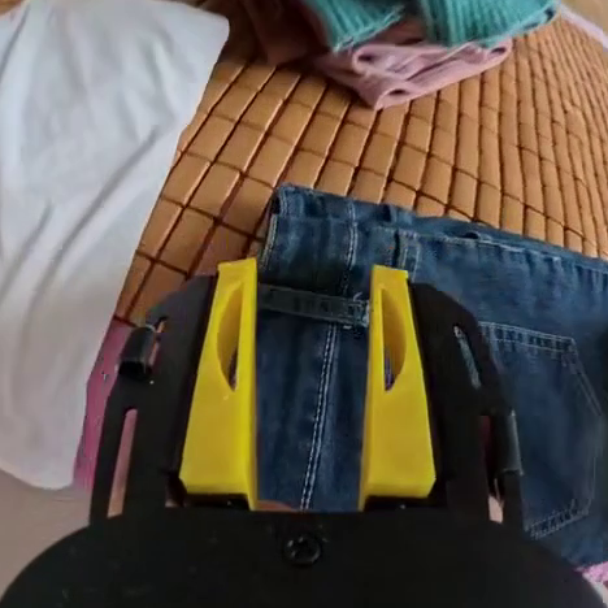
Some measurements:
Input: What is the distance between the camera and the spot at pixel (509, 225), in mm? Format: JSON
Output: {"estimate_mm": 269}
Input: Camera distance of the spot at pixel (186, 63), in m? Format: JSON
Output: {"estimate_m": 0.219}
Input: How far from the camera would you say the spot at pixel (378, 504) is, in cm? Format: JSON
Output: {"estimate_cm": 6.6}
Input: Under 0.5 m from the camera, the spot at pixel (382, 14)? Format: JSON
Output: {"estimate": true}
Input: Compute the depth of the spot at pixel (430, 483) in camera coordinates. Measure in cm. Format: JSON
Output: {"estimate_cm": 6.4}
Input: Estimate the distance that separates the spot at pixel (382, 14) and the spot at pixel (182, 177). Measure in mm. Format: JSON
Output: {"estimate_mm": 181}
